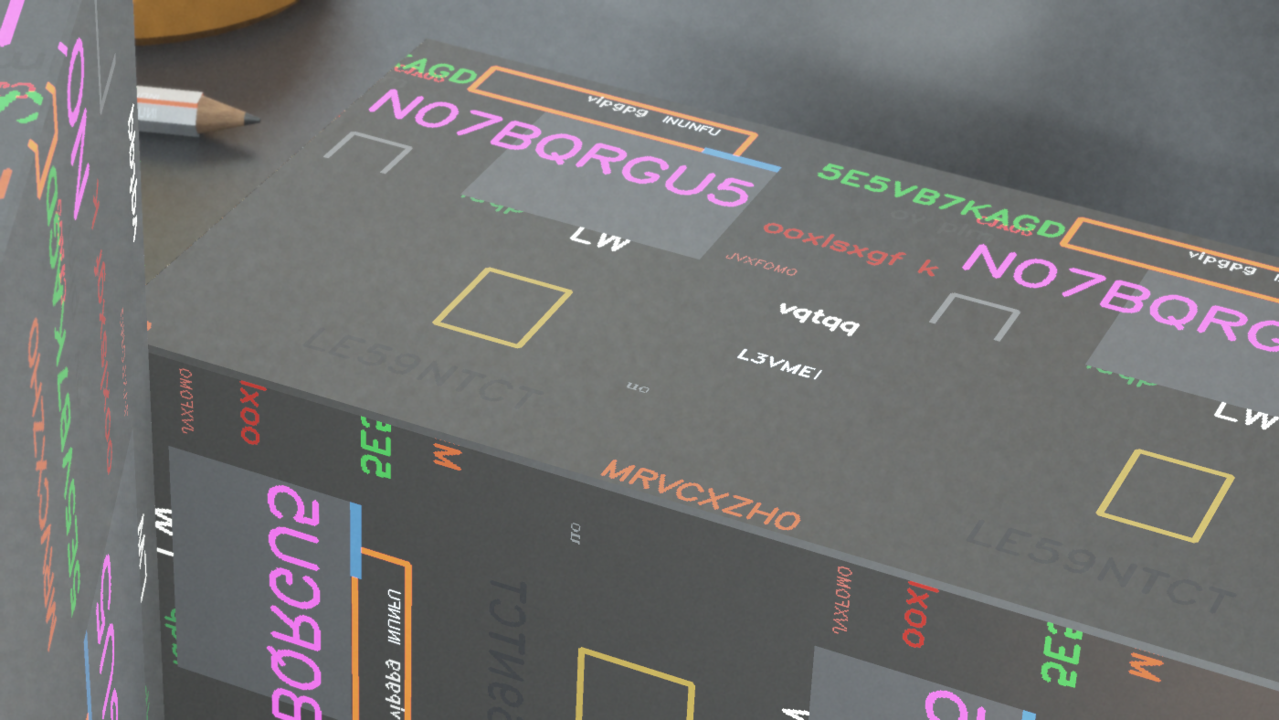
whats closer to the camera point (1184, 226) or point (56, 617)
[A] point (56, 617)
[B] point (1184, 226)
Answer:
A
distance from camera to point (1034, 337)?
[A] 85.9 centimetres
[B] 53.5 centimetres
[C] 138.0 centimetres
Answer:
B
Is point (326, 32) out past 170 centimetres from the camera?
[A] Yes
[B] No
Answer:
B
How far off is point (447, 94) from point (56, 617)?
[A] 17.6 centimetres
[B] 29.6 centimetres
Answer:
A
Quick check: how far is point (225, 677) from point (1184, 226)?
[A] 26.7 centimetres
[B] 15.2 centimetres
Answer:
A
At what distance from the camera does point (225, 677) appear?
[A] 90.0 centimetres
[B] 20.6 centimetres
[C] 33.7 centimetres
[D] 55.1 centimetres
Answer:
D
